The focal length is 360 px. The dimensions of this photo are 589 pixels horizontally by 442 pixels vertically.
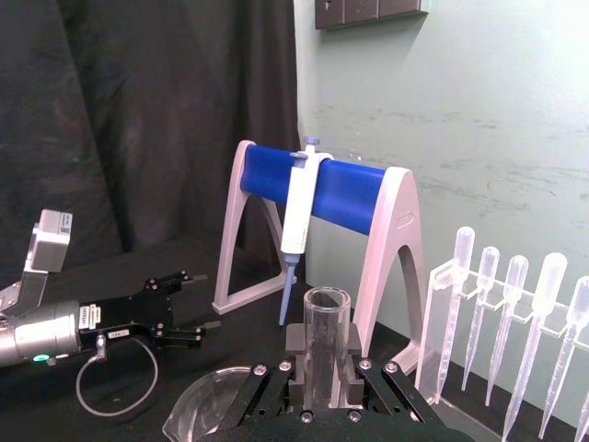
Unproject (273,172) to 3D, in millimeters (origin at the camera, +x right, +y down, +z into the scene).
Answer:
(-28, -67, 499)

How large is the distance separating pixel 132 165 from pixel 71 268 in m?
0.252

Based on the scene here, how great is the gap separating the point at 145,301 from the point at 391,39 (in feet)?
2.213

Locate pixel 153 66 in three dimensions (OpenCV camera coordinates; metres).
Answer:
(-0.291, -0.320, 0.743)

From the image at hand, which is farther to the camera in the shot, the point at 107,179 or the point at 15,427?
the point at 107,179

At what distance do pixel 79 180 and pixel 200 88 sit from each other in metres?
0.321

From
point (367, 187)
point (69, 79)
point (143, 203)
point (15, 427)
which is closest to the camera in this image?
point (367, 187)

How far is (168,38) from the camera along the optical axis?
0.742 meters

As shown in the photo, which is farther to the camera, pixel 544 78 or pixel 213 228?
pixel 213 228

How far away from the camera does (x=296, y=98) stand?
927 millimetres

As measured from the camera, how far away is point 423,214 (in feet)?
2.620

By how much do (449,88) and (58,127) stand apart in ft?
2.415

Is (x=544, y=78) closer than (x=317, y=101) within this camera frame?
Yes

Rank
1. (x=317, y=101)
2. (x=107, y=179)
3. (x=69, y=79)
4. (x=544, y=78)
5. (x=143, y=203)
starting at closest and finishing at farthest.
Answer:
(x=544, y=78) < (x=69, y=79) < (x=107, y=179) < (x=143, y=203) < (x=317, y=101)

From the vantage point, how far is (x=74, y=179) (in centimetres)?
71.0

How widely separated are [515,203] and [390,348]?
36.3cm

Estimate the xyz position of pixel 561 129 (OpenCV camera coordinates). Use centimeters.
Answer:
(42.4, -14.6, 56.9)

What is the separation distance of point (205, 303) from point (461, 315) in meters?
0.558

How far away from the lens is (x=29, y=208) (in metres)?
0.680

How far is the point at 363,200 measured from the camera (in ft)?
1.254

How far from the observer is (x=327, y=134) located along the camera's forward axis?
940 millimetres

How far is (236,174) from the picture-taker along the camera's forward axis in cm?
55.9

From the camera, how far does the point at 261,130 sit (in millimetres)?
912
